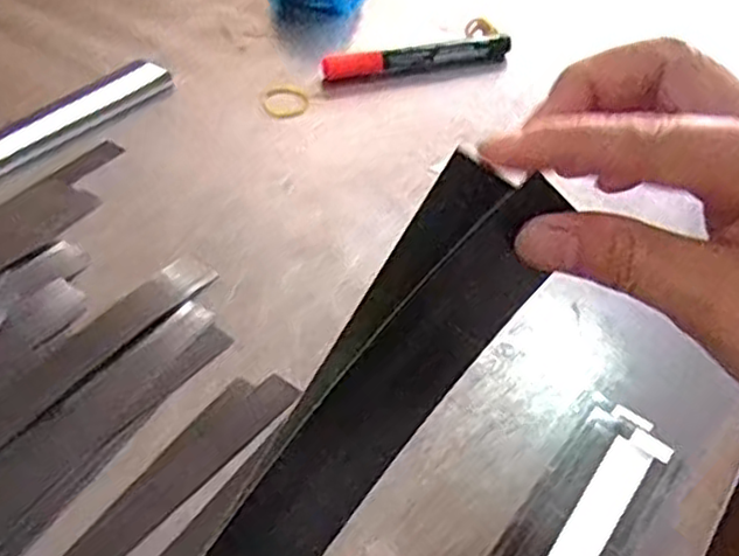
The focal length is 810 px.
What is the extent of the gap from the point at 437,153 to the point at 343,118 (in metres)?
0.066

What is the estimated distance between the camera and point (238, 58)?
0.544m

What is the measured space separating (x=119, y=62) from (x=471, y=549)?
0.383 metres

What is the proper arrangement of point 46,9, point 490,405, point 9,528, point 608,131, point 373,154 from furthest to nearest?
point 46,9
point 373,154
point 490,405
point 9,528
point 608,131

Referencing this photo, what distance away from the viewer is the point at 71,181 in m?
0.439

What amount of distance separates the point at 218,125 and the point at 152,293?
0.466ft

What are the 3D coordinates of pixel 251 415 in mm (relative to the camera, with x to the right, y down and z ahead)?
(-49, 57, 337)

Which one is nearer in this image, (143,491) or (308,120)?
(143,491)

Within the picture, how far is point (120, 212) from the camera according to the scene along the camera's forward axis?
1.391 feet

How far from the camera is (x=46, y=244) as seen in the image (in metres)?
0.398

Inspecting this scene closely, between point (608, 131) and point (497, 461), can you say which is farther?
point (497, 461)

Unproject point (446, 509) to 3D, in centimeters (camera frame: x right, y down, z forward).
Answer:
(3.0, 9.0, 31.2)

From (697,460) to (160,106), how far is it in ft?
1.165

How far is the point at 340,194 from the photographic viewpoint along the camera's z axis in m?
0.454

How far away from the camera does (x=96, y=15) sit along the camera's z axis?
0.572 metres

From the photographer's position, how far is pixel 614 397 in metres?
0.358

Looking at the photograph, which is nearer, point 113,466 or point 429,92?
point 113,466

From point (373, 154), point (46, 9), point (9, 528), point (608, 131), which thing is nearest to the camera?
point (608, 131)

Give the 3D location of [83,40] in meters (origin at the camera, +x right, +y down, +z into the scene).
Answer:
(-0.192, -0.160, 0.542)

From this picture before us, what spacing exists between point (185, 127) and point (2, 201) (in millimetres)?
112

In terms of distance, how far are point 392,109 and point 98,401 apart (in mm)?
271

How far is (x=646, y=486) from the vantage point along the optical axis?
1.079 feet

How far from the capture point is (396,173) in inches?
18.78
